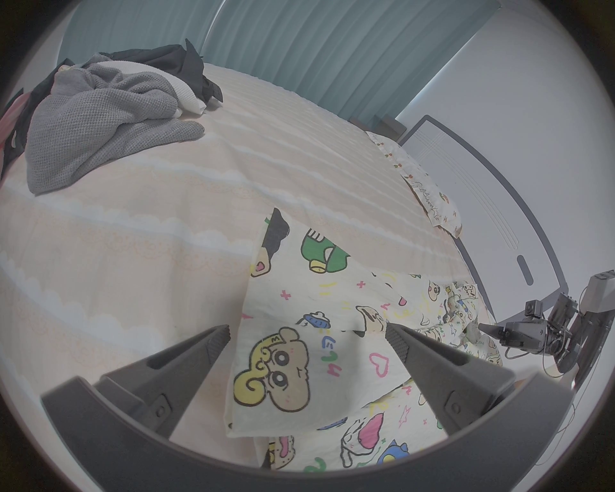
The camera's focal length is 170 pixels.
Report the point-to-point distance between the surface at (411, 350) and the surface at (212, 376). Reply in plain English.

Approximately 10.8 cm.

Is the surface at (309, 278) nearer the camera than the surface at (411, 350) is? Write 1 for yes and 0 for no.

0

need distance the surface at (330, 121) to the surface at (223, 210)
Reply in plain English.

roughly 76.5 cm

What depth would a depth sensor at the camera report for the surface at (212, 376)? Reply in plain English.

Depth: 7.3 cm.

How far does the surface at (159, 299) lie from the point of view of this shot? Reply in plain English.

Maybe 8.0 cm.

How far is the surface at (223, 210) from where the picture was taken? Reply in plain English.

About 13.6 cm from the camera.

